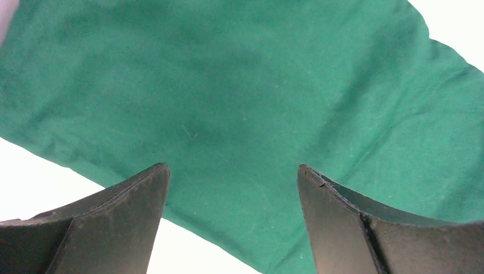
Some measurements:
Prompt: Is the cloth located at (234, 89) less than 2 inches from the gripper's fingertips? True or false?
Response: False

